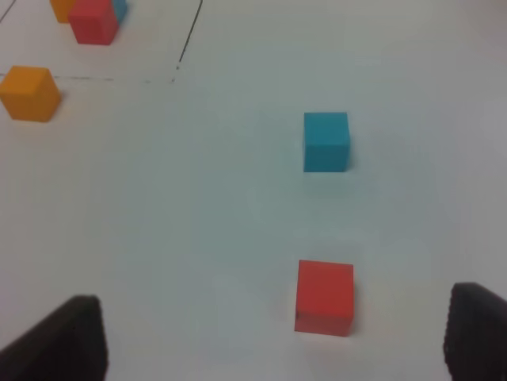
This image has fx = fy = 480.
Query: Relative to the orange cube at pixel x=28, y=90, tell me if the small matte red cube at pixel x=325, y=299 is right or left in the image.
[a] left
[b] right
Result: b
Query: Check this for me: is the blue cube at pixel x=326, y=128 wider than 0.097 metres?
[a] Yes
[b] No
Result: b
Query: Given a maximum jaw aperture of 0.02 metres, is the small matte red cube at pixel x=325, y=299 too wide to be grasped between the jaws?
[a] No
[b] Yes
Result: b
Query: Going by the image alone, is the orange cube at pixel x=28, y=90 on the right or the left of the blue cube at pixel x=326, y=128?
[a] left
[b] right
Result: a
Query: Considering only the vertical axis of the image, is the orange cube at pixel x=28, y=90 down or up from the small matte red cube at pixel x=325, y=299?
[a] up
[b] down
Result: a
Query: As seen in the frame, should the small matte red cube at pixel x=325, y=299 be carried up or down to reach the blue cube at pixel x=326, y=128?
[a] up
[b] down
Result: a
